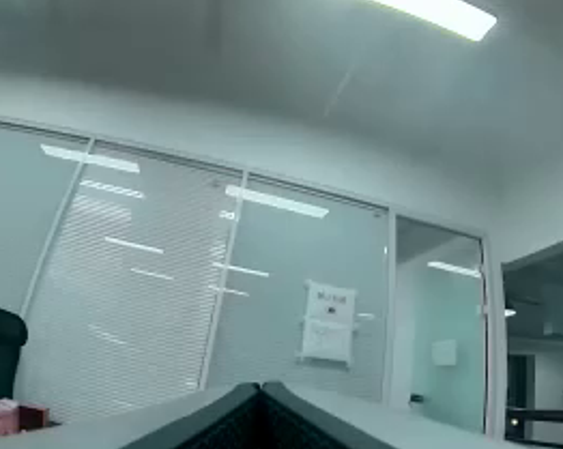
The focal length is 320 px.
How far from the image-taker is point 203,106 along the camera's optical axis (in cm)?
228.8

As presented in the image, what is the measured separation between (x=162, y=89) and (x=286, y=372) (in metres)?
2.15

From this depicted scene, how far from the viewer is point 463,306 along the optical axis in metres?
2.29

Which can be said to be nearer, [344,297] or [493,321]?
[344,297]

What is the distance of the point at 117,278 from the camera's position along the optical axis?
1721mm

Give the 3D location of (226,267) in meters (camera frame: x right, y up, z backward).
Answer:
(-0.325, -0.255, -1.902)

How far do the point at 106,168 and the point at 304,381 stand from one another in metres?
1.81

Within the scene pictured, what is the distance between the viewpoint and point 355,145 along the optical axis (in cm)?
248.2

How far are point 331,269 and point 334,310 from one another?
0.26 metres

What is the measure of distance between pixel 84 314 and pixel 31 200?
836 mm

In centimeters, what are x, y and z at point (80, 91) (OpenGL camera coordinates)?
(-149.6, 101.1, -210.2)

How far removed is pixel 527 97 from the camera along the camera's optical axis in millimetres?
2398

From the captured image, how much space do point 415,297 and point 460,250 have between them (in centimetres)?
62.9

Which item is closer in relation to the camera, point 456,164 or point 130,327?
point 130,327

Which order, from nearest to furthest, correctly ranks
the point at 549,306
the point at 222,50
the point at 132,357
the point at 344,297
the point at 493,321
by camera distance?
the point at 132,357
the point at 344,297
the point at 493,321
the point at 222,50
the point at 549,306

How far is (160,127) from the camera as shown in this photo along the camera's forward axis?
7.044 ft

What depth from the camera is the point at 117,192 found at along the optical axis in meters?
1.91

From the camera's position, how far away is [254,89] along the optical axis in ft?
8.03

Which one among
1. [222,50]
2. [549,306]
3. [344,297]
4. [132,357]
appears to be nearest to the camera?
[132,357]

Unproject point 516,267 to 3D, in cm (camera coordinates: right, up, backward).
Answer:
(191.2, -34.1, -233.1)

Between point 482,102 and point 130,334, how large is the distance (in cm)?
334.4

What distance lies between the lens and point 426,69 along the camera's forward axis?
2489 mm

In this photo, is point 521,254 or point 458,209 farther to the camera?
point 458,209
